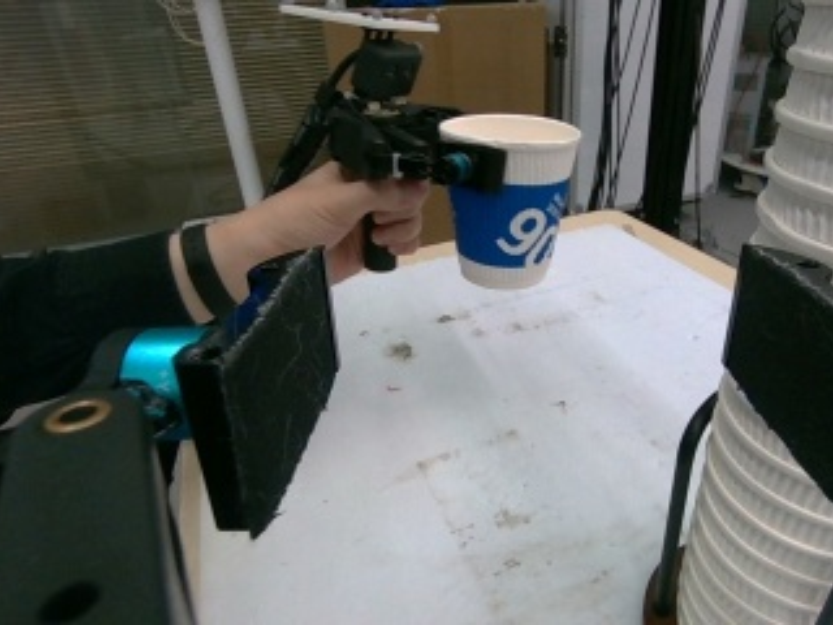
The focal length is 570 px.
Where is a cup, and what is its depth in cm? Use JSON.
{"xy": [508, 217], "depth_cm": 32.0}
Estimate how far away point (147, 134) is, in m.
2.259
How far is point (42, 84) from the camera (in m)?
2.026
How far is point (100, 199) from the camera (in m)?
2.260
